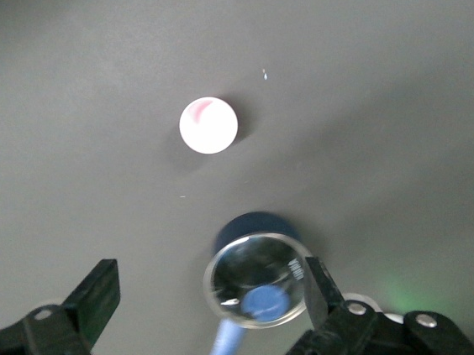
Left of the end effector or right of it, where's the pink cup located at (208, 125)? left
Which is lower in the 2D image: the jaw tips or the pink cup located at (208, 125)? the jaw tips
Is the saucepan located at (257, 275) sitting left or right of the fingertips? right
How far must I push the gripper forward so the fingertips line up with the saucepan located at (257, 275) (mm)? 350 millimeters
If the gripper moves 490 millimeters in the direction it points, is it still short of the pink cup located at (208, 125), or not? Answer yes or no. no
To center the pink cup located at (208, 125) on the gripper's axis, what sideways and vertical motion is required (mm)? left: 24 millimeters / up: 80 millimeters
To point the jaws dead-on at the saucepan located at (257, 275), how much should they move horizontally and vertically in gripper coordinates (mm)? right: 49 millimeters / down: 162 millimeters
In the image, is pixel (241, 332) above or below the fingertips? below
